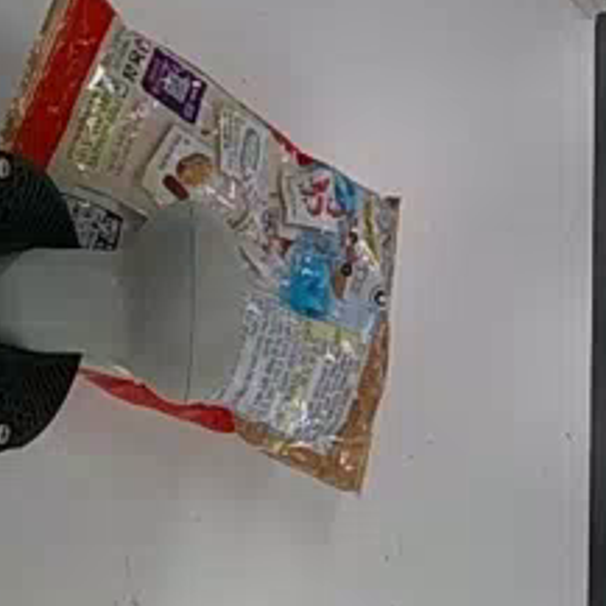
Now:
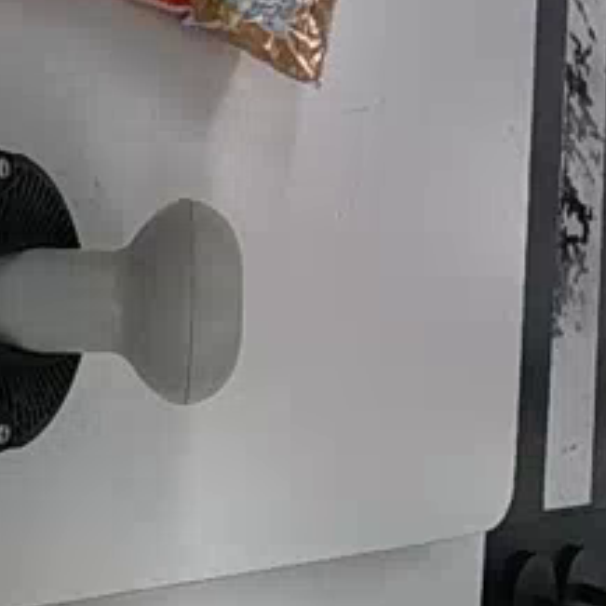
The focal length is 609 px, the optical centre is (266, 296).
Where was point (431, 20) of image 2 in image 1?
[482, 348]
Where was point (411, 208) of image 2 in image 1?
[459, 549]
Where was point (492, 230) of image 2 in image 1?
[550, 552]
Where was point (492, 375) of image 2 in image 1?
out of view
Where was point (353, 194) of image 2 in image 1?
[396, 549]
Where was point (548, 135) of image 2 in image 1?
out of view
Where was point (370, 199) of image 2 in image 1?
[414, 552]
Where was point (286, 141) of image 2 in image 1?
[328, 510]
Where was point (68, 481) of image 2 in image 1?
out of view
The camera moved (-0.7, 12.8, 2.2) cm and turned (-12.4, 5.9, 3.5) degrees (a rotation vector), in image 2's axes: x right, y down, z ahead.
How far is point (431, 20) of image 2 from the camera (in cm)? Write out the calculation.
In image 1: (482, 348)
Lens distortion: small
Corrected for the turn = (482, 348) rotated by (12.4, -5.9, -3.5) degrees = (413, 205)
Disparity in y = 205 - 20 = 185 px
Pixels from centre = 205 - 296 = -91 px
Depth = (focal length × move down - pixels from centre × move ahead) / disparity = (609 × 12.8 - (-91) × 2.2) / 185 = (7795.2 - (-200.2)) / 185 = 7995.4 / 185 = 43.2 cm
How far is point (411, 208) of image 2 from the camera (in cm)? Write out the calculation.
In image 1: (459, 549)
Lens distortion: small
Corrected for the turn = (459, 549) rotated by (12.4, -5.9, -3.5) degrees = (392, 391)
Disparity in y = 391 - 208 = 183 px
Pixels from centre = 391 - 296 = 95 px
Depth = (focal length × move down - pixels from centre × move ahead) / disparity = (609 × 12.8 - 95 × 2.2) / 183 = (7795.2 - 209) / 183 = 7586.2 / 183 = 41.5 cm
